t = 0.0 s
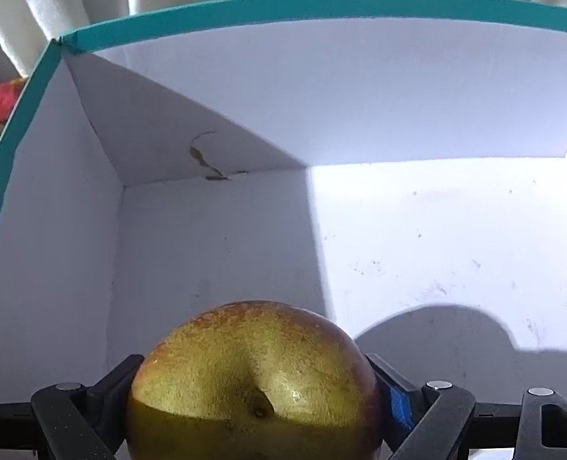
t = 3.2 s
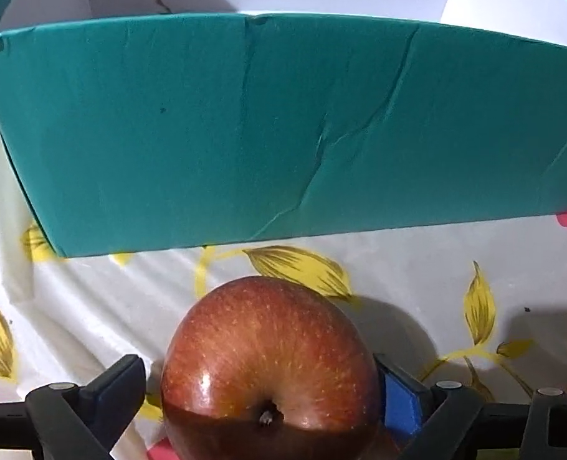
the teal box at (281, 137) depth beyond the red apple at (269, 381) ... 1.5 in
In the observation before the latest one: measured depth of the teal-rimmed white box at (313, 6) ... 6.9 in
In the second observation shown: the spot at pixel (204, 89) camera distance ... 4.9 in
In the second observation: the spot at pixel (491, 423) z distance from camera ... 3.4 in
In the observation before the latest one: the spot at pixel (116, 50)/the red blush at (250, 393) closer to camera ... The red blush at (250, 393)
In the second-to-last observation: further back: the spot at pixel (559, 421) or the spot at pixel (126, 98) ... The spot at pixel (126, 98)
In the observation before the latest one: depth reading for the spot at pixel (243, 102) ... 8.4 in
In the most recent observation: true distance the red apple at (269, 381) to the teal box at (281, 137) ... 3.0 in
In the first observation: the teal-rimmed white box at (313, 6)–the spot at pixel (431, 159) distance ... 4.7 in
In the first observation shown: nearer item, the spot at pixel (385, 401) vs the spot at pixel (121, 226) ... The spot at pixel (385, 401)
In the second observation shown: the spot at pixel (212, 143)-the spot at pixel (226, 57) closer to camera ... The spot at pixel (226, 57)
